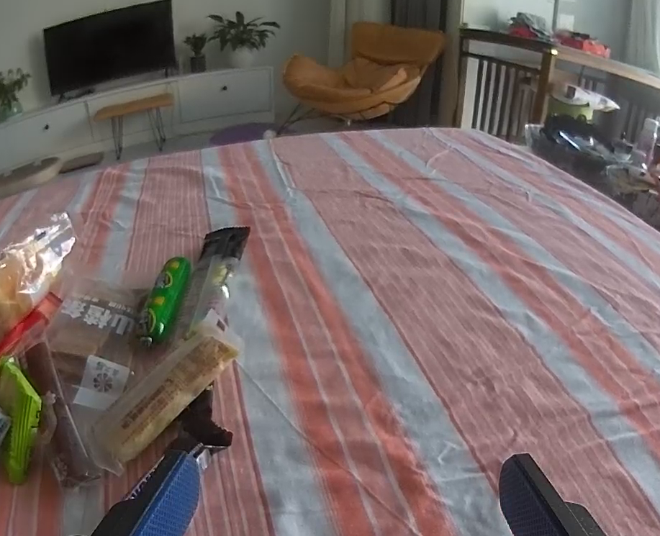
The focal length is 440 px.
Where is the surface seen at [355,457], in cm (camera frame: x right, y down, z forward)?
(1.2, 9.4, 20.7)

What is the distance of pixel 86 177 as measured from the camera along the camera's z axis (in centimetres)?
59.9

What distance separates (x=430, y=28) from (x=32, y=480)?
108.09 inches

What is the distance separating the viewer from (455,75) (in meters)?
2.310

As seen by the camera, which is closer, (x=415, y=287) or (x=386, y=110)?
(x=415, y=287)

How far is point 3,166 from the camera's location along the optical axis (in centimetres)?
234.0

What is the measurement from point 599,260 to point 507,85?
1.920 m

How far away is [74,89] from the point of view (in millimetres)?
2427

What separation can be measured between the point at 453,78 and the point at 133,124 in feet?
6.321

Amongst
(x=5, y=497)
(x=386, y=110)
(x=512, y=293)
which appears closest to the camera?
(x=5, y=497)

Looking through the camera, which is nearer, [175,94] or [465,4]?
[465,4]

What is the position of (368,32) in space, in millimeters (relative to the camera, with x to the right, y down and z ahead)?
(211, -1412, 2380)

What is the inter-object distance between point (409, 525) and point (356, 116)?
6.644 feet

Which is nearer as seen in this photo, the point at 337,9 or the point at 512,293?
the point at 512,293

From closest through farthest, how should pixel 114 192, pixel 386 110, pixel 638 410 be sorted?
1. pixel 638 410
2. pixel 114 192
3. pixel 386 110

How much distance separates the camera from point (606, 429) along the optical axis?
0.698 feet

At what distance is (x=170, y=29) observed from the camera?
8.066ft

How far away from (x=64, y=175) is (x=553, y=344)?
271.7cm

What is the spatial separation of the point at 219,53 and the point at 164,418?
9.543 feet

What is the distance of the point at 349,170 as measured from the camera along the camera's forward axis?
55.9 centimetres

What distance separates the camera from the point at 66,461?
178mm

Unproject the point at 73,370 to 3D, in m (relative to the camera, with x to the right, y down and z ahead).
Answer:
(-0.159, 0.057, 0.235)

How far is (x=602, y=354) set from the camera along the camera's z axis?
0.880 ft
